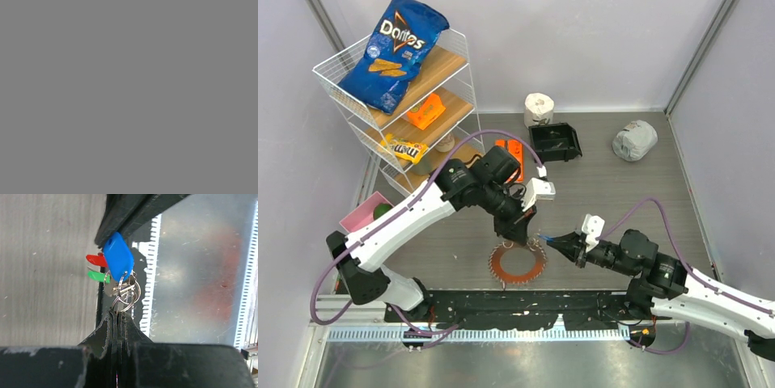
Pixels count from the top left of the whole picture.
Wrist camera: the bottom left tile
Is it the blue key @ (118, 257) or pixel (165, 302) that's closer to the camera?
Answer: Looks like the blue key @ (118, 257).
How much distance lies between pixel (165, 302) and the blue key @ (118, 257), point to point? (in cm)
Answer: roughly 35.2 centimeters
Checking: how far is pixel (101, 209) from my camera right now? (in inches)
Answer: The depth is 14.5 inches.
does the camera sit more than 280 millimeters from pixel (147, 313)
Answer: Yes.
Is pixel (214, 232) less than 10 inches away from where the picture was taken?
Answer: No.
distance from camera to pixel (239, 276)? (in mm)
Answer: It's 572 millimeters away.
